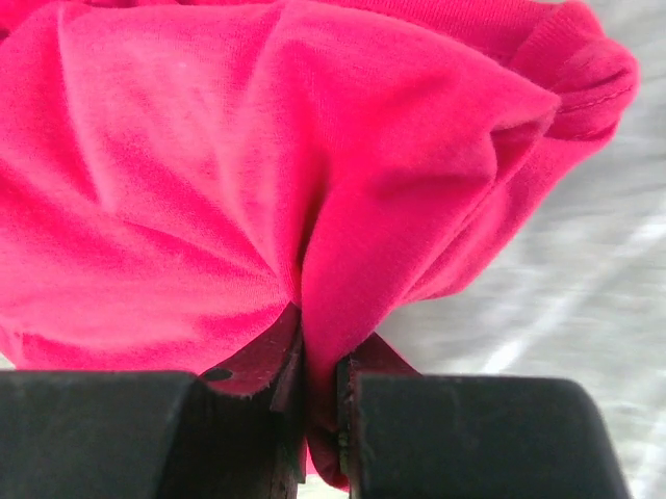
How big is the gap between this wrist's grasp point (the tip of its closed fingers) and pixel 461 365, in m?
0.100

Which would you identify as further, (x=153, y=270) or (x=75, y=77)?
(x=153, y=270)

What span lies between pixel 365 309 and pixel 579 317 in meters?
0.145

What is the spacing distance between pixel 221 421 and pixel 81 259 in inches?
5.25

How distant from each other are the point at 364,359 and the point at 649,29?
0.488 ft

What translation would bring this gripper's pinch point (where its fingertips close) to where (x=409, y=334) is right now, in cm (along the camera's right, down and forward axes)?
(3.8, 2.3, 4.8)

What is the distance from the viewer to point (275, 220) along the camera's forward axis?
0.404ft

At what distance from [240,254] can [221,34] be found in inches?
2.65

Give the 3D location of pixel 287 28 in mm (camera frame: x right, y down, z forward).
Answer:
(-14, -59, 110)

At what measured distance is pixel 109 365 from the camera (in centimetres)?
16.9

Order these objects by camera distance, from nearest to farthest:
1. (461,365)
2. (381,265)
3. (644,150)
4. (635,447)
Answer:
(381,265) < (644,150) < (461,365) < (635,447)

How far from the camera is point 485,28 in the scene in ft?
0.418

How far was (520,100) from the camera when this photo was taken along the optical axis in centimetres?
11.6

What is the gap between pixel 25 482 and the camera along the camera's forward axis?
2.9 cm

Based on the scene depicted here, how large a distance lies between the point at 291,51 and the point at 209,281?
0.271 ft

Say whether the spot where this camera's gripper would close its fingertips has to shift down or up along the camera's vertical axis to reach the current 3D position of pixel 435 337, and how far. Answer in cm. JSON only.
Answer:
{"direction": "down", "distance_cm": 2.6}

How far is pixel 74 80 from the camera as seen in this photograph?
0.119m

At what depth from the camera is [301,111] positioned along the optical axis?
0.116 meters

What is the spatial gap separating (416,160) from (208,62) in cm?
6.4

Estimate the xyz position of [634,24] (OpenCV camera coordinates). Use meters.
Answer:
(0.099, -0.075, 0.136)

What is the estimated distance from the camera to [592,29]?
0.126m

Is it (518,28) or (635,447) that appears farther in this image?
(635,447)

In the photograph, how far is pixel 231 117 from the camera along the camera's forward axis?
4.67 inches

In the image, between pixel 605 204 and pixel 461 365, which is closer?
pixel 605 204

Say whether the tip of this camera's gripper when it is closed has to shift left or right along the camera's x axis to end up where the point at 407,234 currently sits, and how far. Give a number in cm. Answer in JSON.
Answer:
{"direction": "right", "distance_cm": 2.3}

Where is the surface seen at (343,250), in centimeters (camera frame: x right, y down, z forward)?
(0.1, 0.1, 10.7)

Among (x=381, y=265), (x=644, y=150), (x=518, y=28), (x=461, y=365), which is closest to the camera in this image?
(x=381, y=265)
